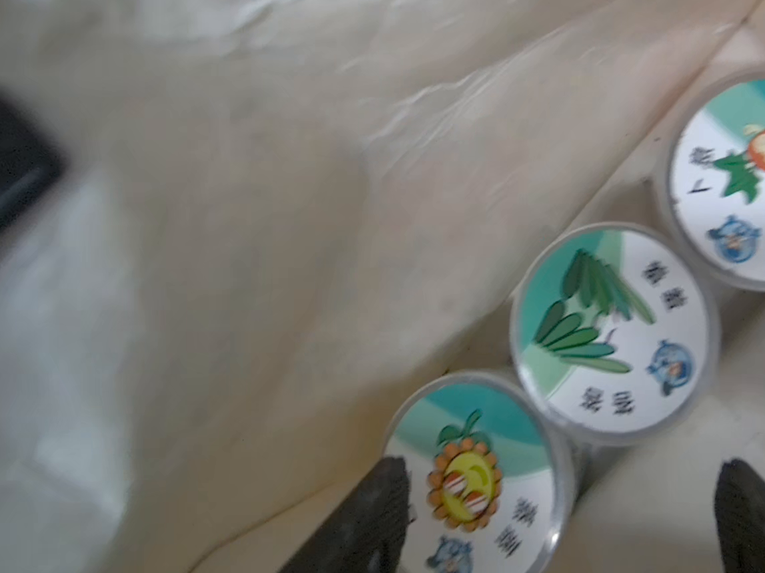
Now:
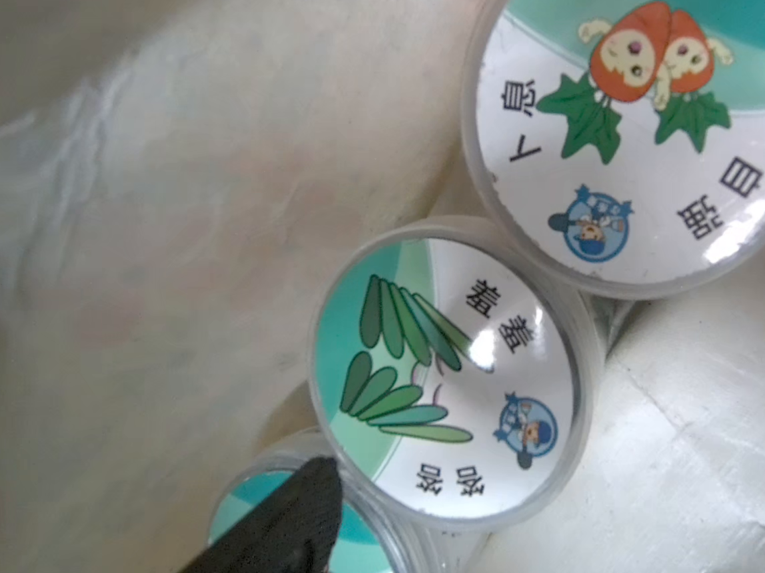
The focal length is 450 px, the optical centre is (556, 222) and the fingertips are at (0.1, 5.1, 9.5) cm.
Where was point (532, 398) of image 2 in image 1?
[677, 344]
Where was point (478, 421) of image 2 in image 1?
[637, 358]
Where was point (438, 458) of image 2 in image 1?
[602, 384]
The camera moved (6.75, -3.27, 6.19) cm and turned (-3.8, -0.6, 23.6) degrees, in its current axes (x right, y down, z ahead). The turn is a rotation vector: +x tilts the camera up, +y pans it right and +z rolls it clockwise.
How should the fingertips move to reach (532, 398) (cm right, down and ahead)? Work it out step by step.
Match in image 1: (677, 344)
Lens distortion: small
Without the rotation = (677, 344) rotated by (3.8, 0.6, -23.6) degrees = (713, 255)
Shift in x = 713 - 532 = 181 px
Pixels from centre = 713 - 556 = 157 px
Depth = (focal length * move right - pixels from centre * move ahead) / shift = (450 * 6.75 - 157 * 6.19) / 181 = (3037.5 - 971.83) / 181 = 2065.67 / 181 = 11.4 cm
Right of the camera ~ -0.6 cm
Down from the camera ~ 4.2 cm
From the fingertips = (right, down, depth) - fingertips = (-0.6, 4.2, 11.4) - (0.1, 5.1, 9.5) = (-0.7, -0.9, 1.9) cm
Between the fingers? no
